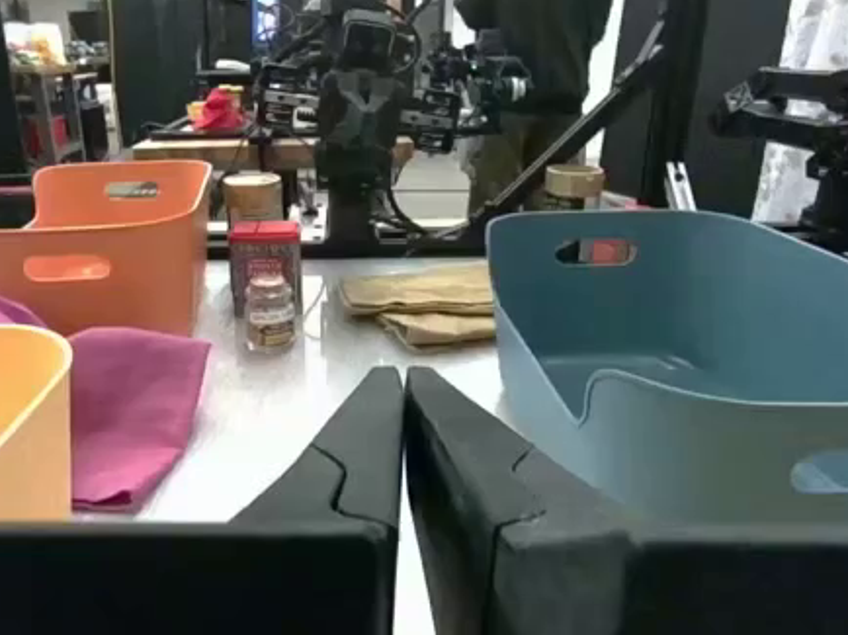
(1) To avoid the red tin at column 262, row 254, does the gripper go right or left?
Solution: right
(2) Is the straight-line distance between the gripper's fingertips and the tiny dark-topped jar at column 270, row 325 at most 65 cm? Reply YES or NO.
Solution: YES
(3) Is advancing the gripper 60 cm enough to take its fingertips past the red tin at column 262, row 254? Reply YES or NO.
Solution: YES
